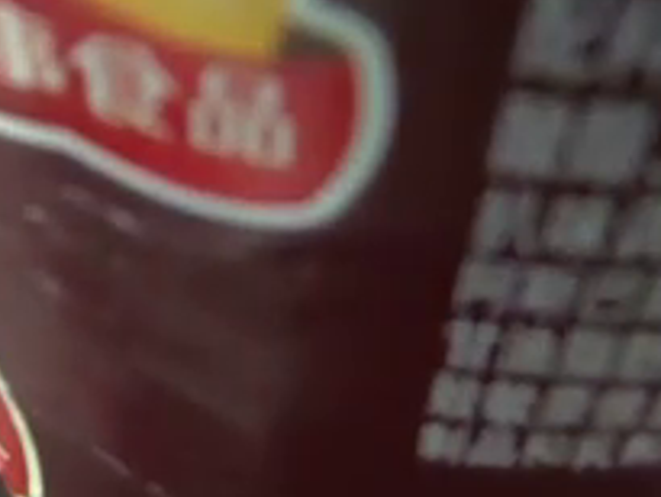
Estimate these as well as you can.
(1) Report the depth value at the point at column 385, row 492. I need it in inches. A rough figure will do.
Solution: About 2 in.
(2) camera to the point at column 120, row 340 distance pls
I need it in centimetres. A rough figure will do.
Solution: Somewhere near 5 cm.
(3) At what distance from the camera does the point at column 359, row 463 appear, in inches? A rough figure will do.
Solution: The depth is 2 in.
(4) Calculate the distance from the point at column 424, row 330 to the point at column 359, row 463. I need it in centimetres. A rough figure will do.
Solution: Looks like 1 cm.
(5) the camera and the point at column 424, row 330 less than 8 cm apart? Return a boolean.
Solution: true
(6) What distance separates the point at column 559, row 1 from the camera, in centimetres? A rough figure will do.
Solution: Roughly 3 cm from the viewpoint.
